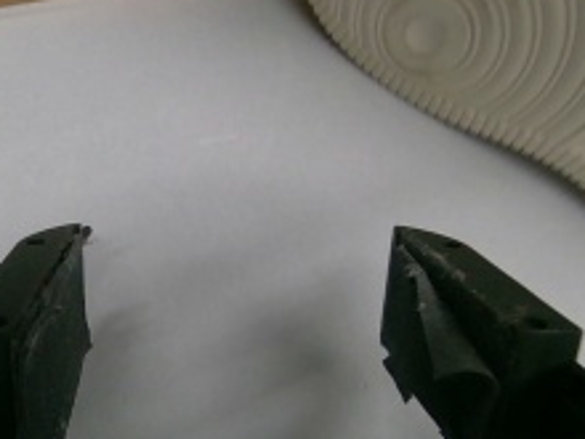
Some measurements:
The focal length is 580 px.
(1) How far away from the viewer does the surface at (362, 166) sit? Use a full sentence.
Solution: The distance between the lens and the surface at (362, 166) is 5.9 in.
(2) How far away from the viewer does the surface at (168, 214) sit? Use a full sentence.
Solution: The distance between the lens and the surface at (168, 214) is 5.0 in.
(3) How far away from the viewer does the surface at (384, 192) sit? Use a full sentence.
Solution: The distance between the lens and the surface at (384, 192) is 5.8 in.
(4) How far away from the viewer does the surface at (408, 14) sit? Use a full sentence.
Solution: The distance between the lens and the surface at (408, 14) is 6.0 in.
